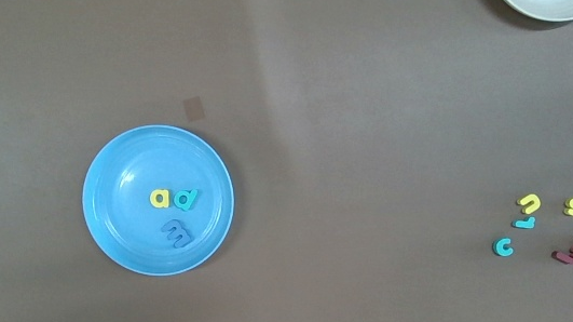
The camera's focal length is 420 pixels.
What does the blue plate measure across in cm? A rough figure will do.
Answer: 20
Compute the depth of the blue plate in camera coordinates. Measure in cm. A rough figure will do.
Answer: 57
